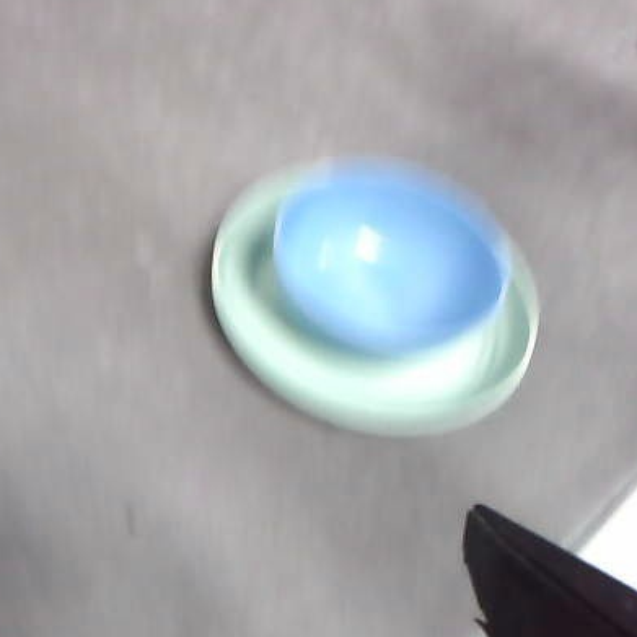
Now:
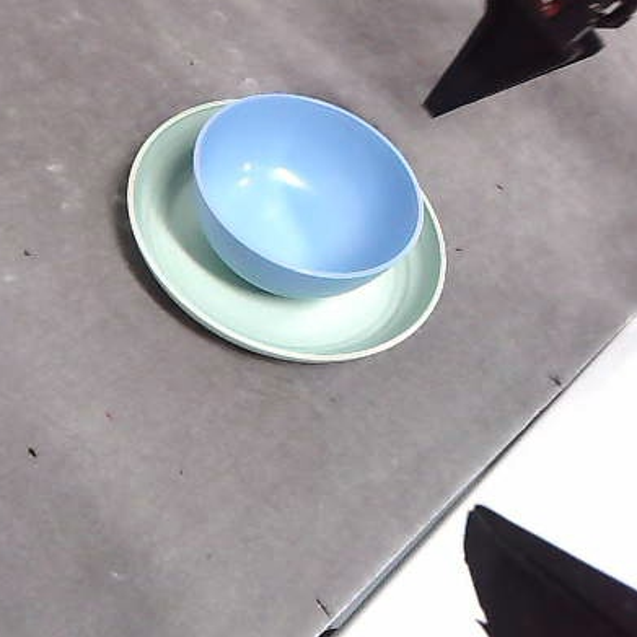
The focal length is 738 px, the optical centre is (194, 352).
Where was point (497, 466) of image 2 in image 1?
[606, 519]
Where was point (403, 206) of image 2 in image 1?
[486, 272]
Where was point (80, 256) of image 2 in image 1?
[170, 334]
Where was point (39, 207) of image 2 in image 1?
[131, 291]
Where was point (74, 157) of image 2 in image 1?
[161, 242]
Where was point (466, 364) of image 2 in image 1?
[564, 418]
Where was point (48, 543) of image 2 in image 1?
[150, 610]
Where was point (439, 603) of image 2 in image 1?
out of view
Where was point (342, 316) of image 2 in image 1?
[429, 377]
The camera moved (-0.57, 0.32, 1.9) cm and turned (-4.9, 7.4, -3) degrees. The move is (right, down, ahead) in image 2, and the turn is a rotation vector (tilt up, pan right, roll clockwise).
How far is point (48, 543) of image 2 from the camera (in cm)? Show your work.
In image 1: (150, 610)
Lens distortion: small
Corrected for the turn = (150, 610) rotated by (4.9, -7.4, 3) degrees = (44, 540)
Shift in x = 44 - 48 = -4 px, too small to triangulate
Depth by eye ≈ 34.0 cm
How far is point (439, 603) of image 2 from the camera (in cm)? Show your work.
In image 1: out of view, so can't triangulate
Depth by eye ≈ 36.9 cm
